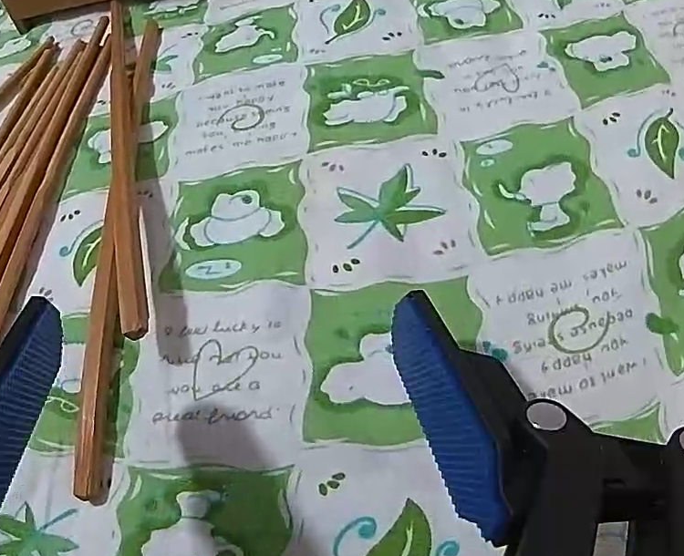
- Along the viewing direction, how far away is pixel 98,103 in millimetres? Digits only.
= 208
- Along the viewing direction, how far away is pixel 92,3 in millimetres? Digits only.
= 245
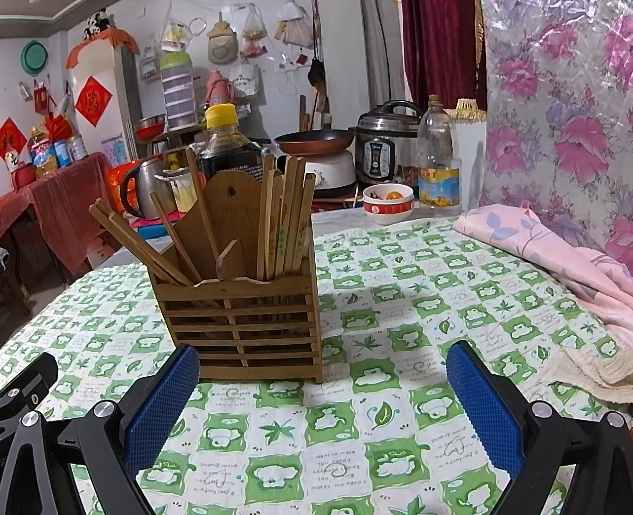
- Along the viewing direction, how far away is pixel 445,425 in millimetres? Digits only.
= 204
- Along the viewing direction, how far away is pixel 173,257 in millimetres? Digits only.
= 272
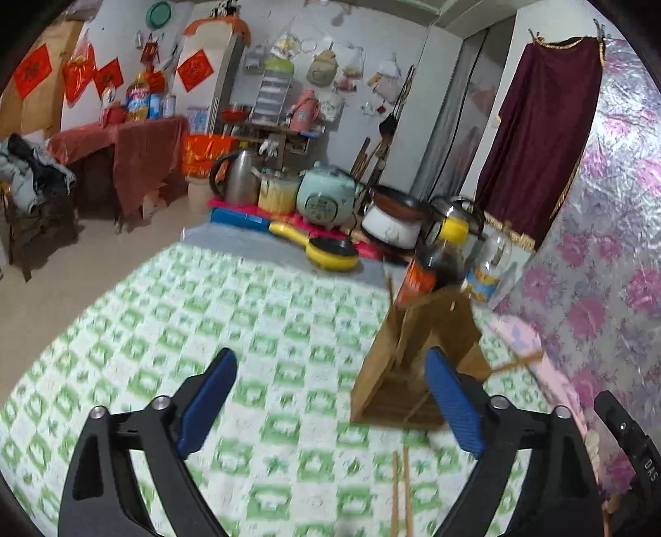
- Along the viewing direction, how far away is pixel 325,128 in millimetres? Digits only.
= 2007
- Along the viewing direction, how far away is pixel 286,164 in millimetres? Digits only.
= 1999
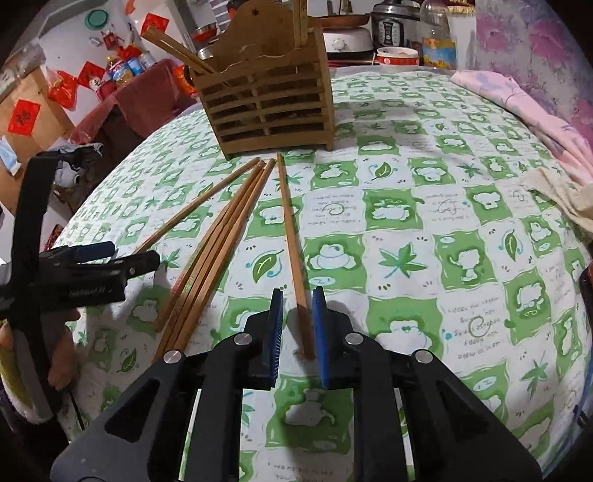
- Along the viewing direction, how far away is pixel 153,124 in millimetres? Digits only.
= 1425
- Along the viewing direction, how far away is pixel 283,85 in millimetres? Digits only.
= 192
